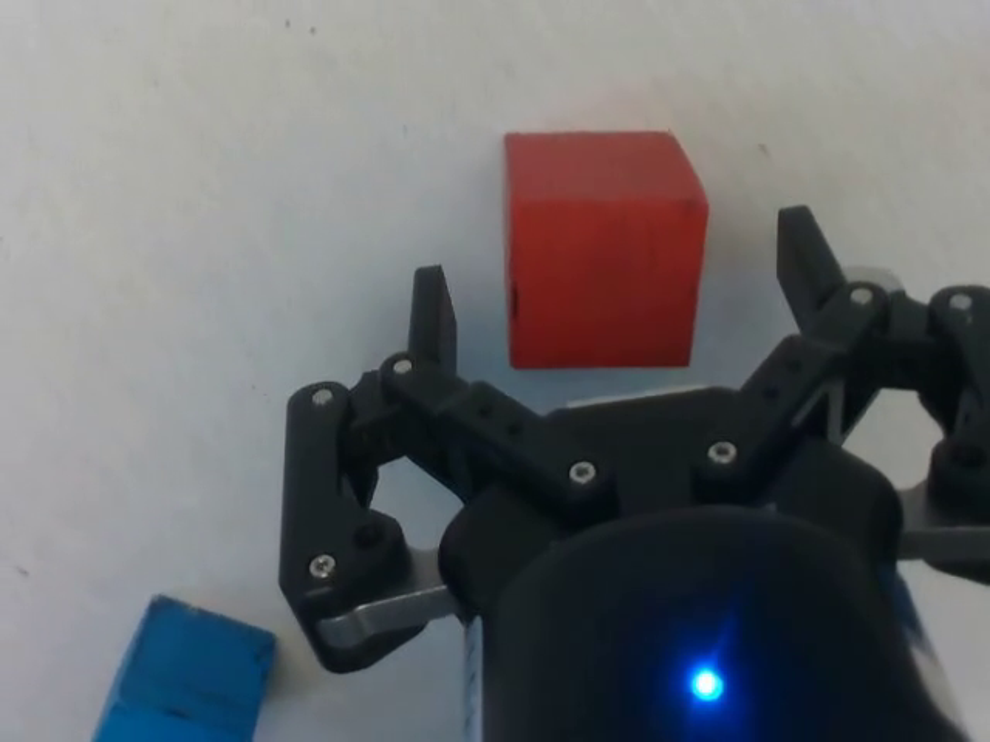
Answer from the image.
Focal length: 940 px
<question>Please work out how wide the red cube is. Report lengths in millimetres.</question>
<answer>About 50 mm</answer>
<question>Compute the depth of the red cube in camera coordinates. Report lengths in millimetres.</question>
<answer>About 235 mm</answer>
